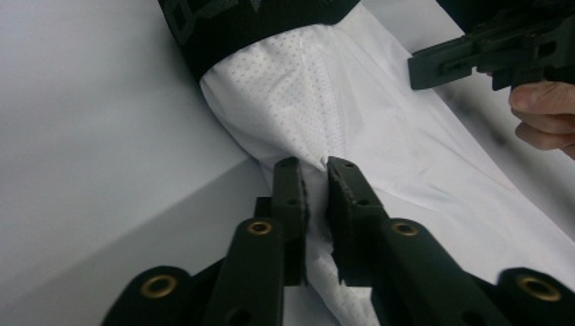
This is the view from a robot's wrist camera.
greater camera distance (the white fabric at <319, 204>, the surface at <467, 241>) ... The surface at <467, 241>
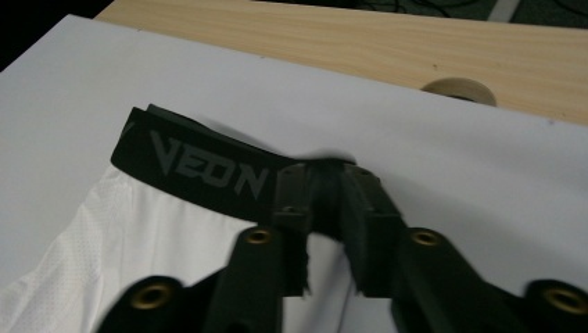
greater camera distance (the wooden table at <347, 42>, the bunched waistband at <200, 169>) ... The wooden table
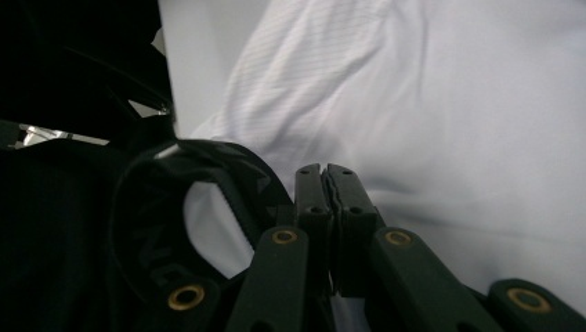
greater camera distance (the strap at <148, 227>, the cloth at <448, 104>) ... The strap
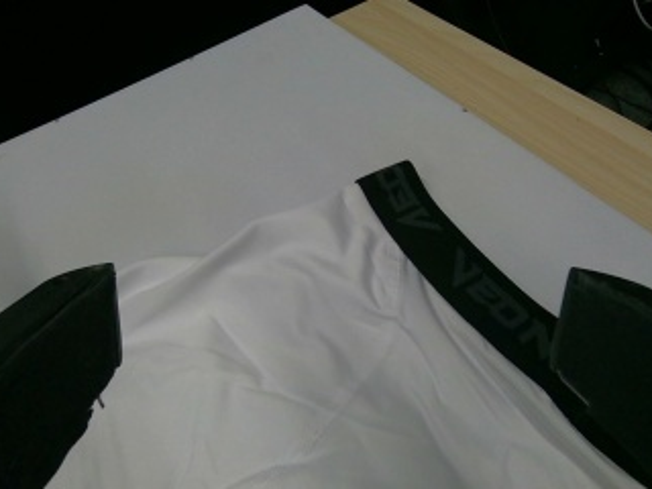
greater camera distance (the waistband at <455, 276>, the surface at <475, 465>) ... The waistband at <455, 276>
